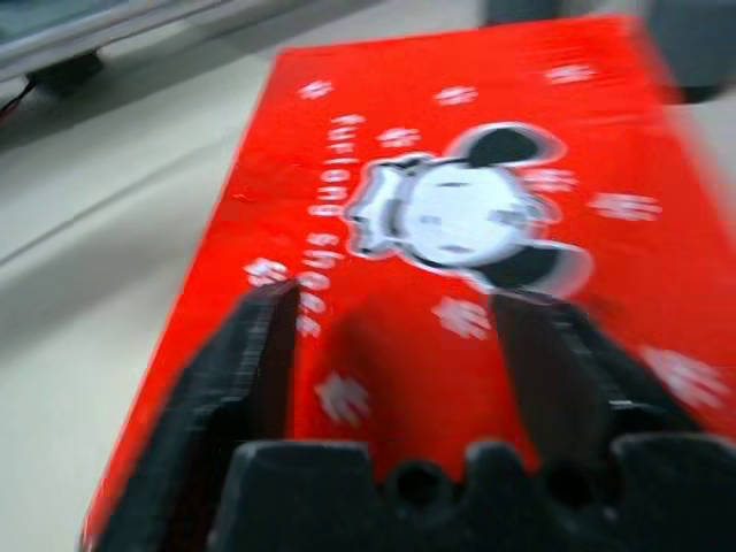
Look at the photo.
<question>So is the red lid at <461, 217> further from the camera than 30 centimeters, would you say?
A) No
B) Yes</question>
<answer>A) No</answer>
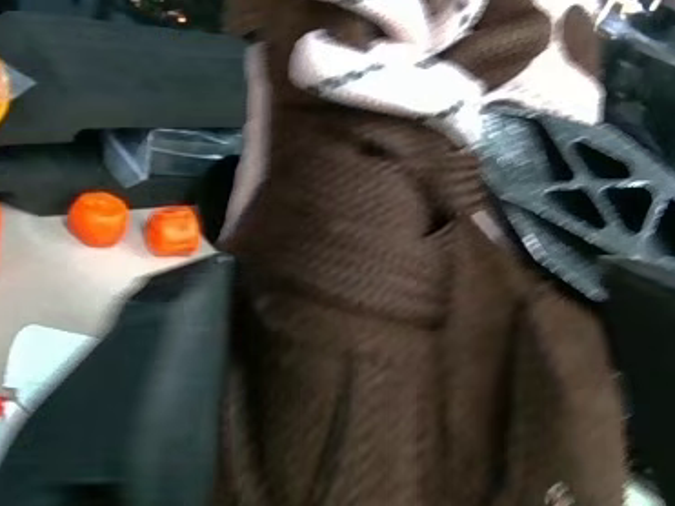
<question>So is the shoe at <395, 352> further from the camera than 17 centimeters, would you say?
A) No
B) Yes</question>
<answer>A) No</answer>
